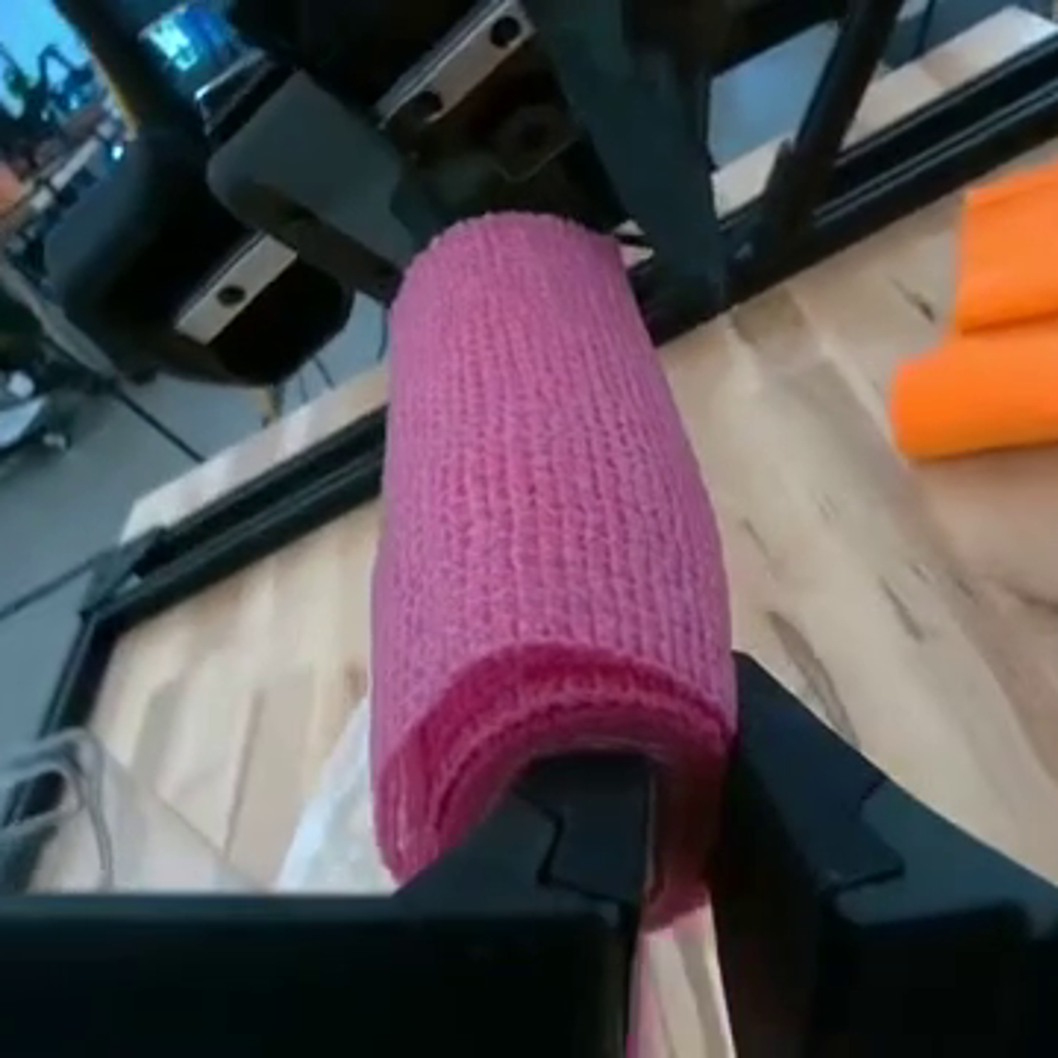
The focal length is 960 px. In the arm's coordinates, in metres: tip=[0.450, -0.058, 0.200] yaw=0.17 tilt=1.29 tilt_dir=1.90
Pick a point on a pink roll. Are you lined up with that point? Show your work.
Pink roll: at (551, 598)
Going straight down, the gripper lands at: (675, 704)
Offset right in the image ~ 0.000 m
Offset up in the image ~ -0.009 m, after correcting for the viewing angle (in raw pixels, the point is above the landing spot)
Image right, in the arm's axes = (cos(yaw), sin(yaw)) = (cos(0.17), sin(0.17)) = (0.986, 0.169)
Image up, in the arm's axes = (-sin(yaw), cos(yaw)) = (-0.169, 0.986)
Move = offset right * image right + offset up * image up = 0.000 * (0.986, 0.169) + (-0.009) * (-0.169, 0.986) = (0.002, -0.009) m
Target = tip + move = (0.450, -0.058) + (0.002, -0.009) = (0.452, -0.067) m
Distance to move = sqrt(0.002**2 + (-0.009)**2) = 0.009 m
Lined up (within 0.02 m)? 0.009 < 0.02, so yes
